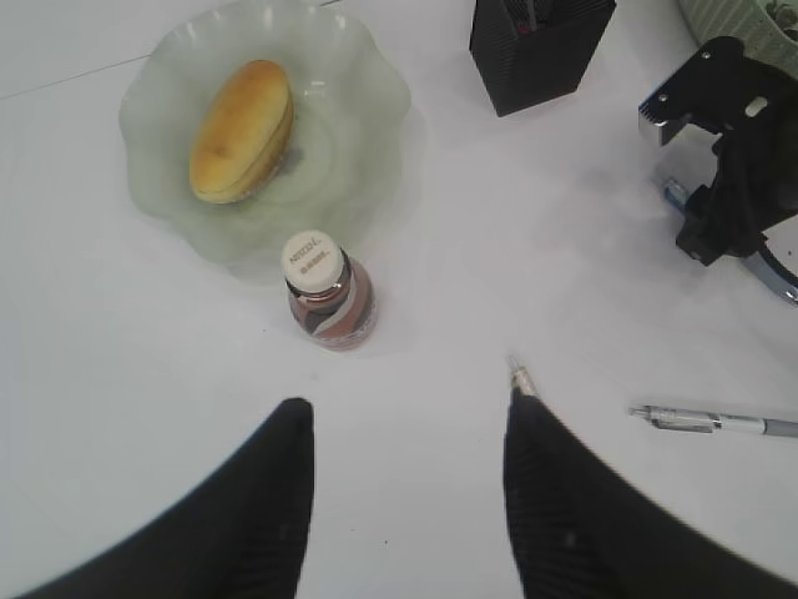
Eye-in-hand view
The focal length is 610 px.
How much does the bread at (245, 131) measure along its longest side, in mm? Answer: Probably 117 mm.
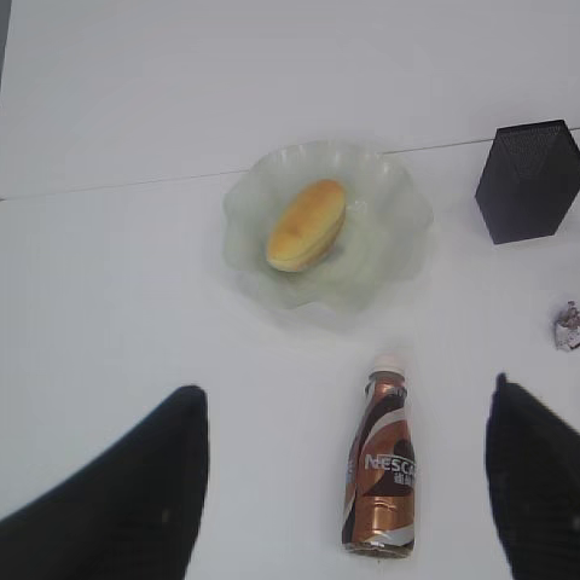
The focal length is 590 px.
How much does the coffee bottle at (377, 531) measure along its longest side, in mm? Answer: Probably 165 mm.
